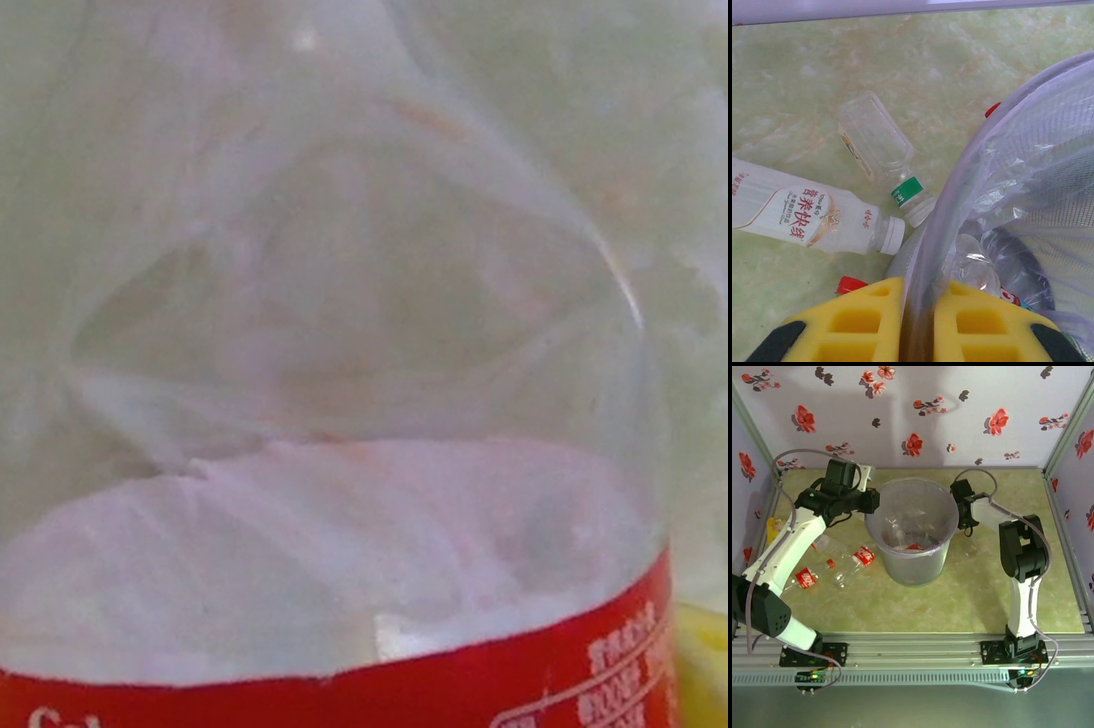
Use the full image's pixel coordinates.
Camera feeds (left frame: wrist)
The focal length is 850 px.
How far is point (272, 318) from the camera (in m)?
0.10
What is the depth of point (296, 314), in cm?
10.4
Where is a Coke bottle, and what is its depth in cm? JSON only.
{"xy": [318, 333], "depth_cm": 10.3}
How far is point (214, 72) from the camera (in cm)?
10.6
